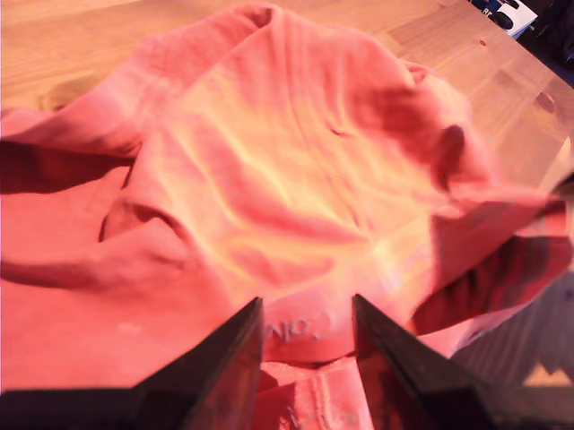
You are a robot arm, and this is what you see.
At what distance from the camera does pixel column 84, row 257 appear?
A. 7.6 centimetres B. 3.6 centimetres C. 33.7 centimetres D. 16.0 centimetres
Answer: D.
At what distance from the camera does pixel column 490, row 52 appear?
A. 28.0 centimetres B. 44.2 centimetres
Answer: B.
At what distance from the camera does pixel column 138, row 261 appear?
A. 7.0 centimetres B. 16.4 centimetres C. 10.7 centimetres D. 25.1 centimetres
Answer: B.
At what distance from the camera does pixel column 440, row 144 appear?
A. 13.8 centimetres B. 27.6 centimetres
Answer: B.
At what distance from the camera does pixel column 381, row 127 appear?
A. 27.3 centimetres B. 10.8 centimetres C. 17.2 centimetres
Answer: A.
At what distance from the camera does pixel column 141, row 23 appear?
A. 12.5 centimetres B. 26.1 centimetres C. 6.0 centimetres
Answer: B.
